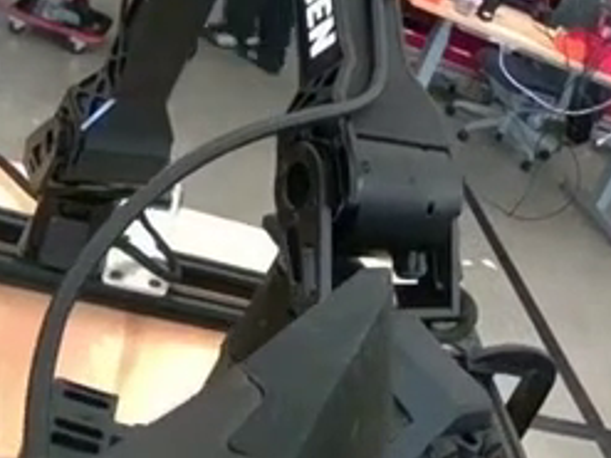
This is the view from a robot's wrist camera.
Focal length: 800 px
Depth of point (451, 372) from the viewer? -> Roughly 31.2 centimetres.
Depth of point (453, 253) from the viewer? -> Roughly 36.3 centimetres.
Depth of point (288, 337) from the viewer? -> Roughly 8.2 centimetres.
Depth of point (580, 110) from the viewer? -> Roughly 333.7 centimetres.
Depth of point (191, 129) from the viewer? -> Roughly 302.5 centimetres.
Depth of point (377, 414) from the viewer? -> Roughly 9.1 centimetres.
